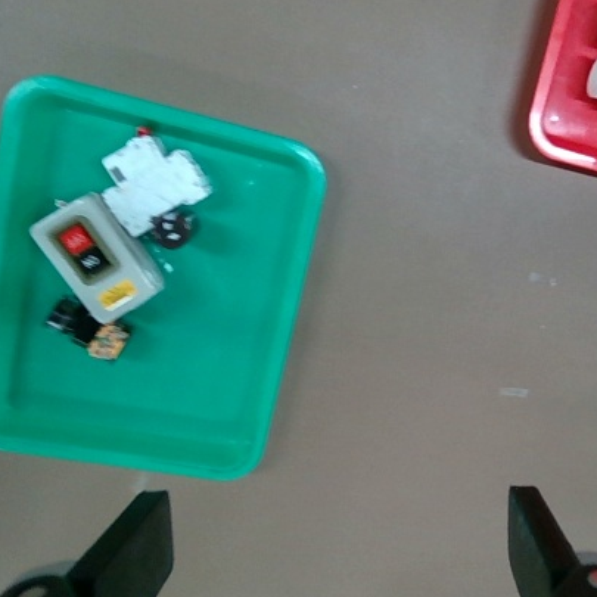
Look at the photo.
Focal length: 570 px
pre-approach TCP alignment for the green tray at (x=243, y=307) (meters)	left 0.12, up 0.01
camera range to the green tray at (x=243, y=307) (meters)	0.54
